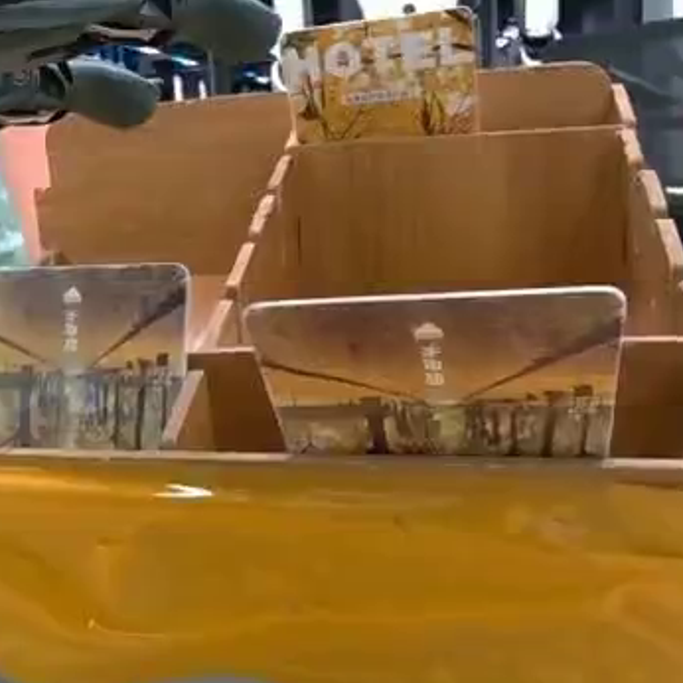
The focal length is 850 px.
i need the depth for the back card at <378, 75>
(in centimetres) About 25.4 centimetres
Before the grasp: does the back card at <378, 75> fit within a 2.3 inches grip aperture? Yes
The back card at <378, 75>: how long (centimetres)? About 5.7 centimetres
